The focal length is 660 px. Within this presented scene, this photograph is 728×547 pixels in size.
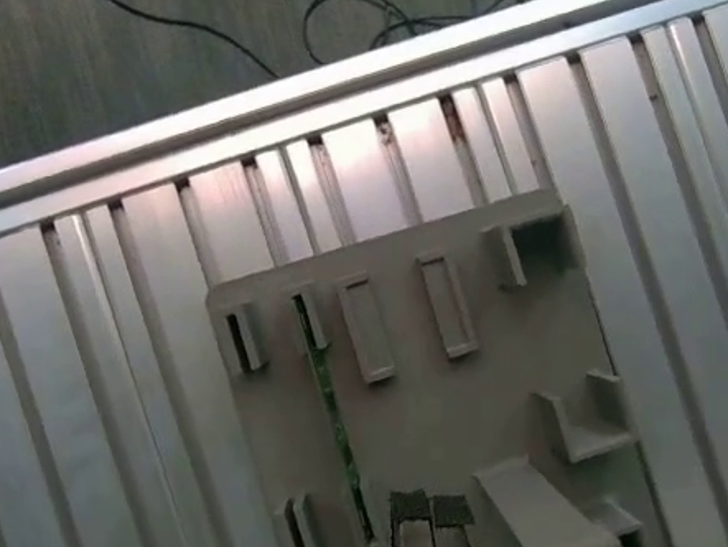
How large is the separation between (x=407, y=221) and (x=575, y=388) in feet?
0.44

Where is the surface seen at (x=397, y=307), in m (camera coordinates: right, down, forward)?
(0.019, 0.019, 0.364)

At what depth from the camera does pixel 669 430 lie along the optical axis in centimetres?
37.0

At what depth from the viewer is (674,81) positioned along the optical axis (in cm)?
37.6

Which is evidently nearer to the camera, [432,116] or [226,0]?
[432,116]

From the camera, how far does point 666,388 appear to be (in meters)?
0.37

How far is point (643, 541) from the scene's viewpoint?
0.33 m

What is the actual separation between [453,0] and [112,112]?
0.66 metres

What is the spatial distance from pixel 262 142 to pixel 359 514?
211mm

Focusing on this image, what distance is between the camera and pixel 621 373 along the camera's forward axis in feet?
1.22

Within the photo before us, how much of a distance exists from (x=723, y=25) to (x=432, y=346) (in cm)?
25.8

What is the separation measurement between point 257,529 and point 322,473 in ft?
0.16

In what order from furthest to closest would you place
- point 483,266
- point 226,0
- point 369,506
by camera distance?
point 226,0, point 483,266, point 369,506

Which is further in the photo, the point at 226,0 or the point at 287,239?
the point at 226,0

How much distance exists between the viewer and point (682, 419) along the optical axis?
370 millimetres

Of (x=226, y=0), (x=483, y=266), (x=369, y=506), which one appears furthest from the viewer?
(x=226, y=0)

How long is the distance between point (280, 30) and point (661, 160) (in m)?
0.97

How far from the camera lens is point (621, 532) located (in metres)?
0.32

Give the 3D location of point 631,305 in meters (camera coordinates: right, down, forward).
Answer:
(0.155, 0.019, 0.372)

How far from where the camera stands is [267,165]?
37.6cm

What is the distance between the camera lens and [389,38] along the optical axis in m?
1.21

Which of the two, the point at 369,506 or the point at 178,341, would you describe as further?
the point at 178,341

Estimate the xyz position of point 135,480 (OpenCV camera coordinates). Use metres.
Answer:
(-0.128, 0.116, 0.370)
